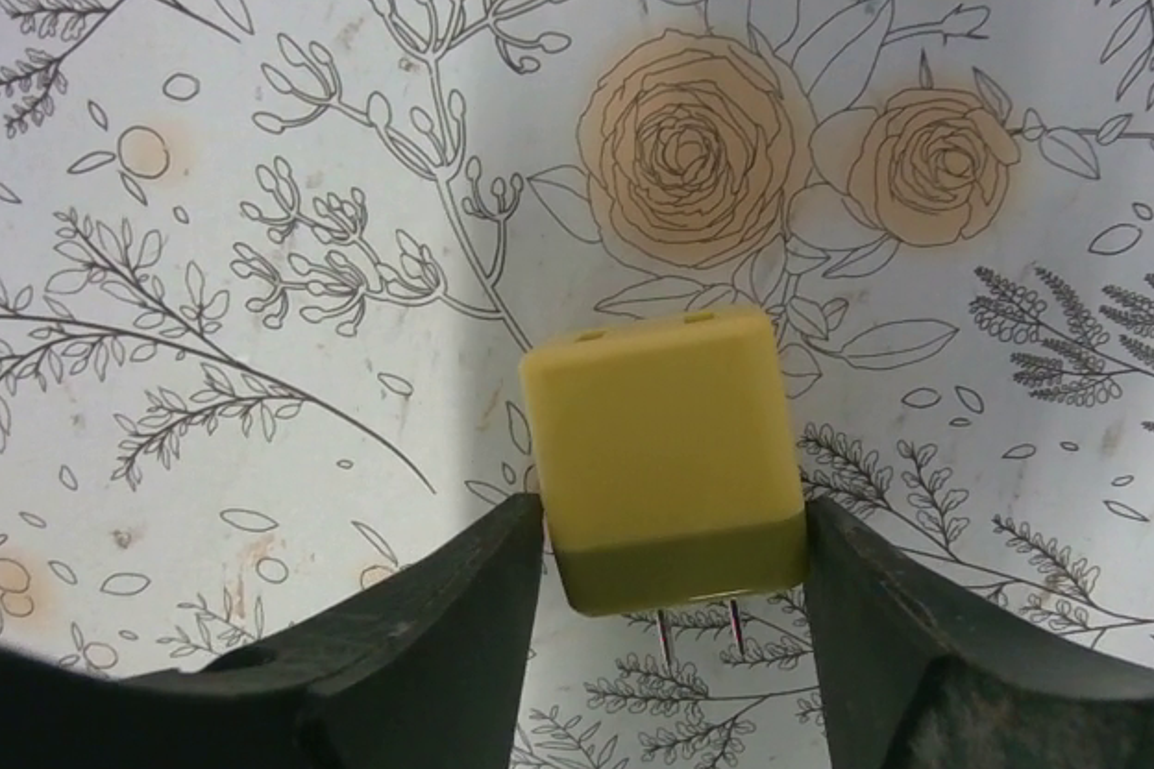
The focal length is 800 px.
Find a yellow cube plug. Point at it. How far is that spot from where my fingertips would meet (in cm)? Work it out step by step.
Where the fingertips would meet: at (669, 512), depth ≈ 14.9 cm
Yellow cube plug: at (659, 461), depth ≈ 13.0 cm
Forward = object depth − fingertip depth = 13.0 − 14.9 = -1.9 cm
Right of the fingertips ≈ -0.1 cm
Down from the fingertips ≈ -1.1 cm
Total distance = √(forward² + right² + down²) = √((-1.9)² + (-0.1)² + (-1.1)²) = 2.2 cm
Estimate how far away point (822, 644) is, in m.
0.127
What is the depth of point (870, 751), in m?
0.097
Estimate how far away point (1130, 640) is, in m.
0.156
